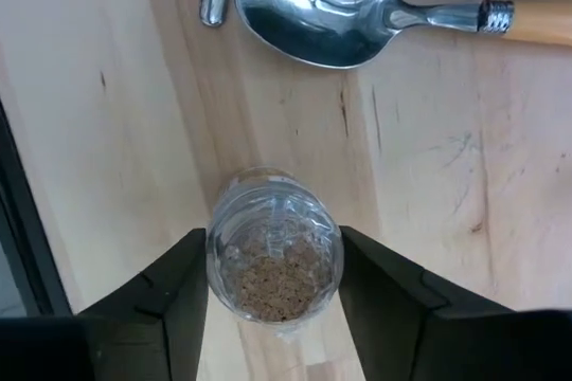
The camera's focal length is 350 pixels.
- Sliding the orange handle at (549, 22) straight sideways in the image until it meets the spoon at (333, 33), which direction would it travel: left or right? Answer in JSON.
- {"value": "left"}
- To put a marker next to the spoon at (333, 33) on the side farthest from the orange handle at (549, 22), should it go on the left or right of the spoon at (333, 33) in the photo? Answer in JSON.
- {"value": "left"}
